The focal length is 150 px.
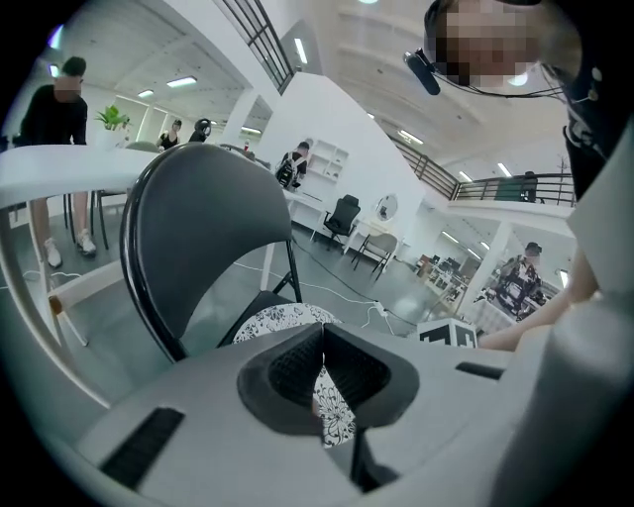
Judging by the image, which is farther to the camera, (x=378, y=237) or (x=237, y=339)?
(x=378, y=237)

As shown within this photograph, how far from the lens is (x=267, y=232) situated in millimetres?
318

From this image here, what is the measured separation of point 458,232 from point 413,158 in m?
3.894

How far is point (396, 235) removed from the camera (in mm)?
3071

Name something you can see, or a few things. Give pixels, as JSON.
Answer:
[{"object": "backrest", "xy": [203, 237]}]

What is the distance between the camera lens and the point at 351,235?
9.144 feet

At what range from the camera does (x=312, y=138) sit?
2493mm

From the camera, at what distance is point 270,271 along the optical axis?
137.6 cm

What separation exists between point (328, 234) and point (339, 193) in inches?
34.01

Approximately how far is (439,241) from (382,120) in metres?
5.764

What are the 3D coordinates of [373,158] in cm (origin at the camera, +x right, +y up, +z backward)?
(107.6, 184.3, -259.0)

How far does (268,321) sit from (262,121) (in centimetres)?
536.3

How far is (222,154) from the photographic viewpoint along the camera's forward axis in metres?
0.159

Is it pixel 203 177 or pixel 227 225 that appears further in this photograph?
pixel 227 225

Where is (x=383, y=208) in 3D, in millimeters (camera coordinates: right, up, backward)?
(1334, 904, -2903)

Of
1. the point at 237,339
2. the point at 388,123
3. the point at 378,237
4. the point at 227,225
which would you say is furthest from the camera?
the point at 388,123

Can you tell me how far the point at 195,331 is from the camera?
59.1 centimetres

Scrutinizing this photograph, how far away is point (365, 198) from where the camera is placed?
2863 millimetres
